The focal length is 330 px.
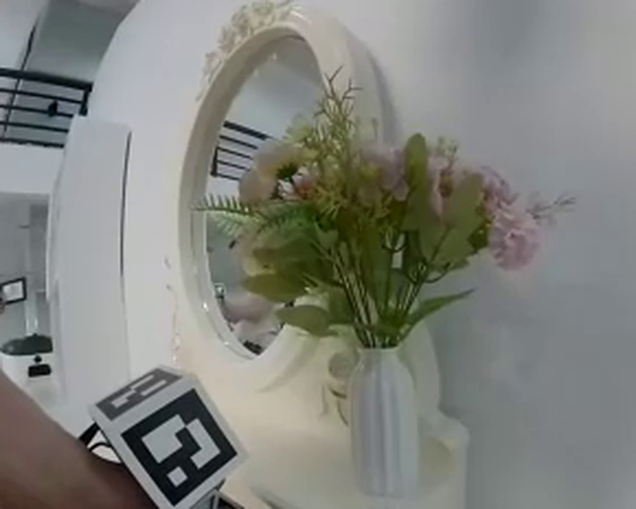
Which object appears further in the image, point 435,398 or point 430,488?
point 435,398

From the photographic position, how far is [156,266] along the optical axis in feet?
3.173

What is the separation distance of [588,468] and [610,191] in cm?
24.8

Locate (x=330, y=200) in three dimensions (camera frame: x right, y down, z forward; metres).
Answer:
(0.008, -0.037, 0.240)

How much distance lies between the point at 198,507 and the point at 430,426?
21.5 centimetres

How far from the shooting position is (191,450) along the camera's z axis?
0.176 meters

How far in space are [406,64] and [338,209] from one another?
26.4 cm

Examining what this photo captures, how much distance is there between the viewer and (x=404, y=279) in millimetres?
244

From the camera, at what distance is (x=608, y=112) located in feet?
0.761

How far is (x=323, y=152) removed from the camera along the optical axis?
9.61 inches

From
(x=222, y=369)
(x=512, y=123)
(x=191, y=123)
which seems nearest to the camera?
(x=512, y=123)

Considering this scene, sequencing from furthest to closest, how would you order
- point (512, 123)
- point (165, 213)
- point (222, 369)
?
point (165, 213) > point (222, 369) > point (512, 123)

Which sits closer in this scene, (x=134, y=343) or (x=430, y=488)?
(x=430, y=488)

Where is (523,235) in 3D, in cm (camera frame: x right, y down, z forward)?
(12.8, -1.9, 19.2)

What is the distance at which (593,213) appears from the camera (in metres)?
0.231

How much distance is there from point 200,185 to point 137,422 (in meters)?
0.654

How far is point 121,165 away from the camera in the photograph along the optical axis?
1.405 m

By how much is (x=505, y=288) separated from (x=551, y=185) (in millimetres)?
104

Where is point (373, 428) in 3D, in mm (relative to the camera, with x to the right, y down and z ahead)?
(40, 132, 227)

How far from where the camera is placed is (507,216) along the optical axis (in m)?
0.200

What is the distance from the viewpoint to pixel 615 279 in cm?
20.9

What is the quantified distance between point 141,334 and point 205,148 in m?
0.682

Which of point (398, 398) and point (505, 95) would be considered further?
point (505, 95)
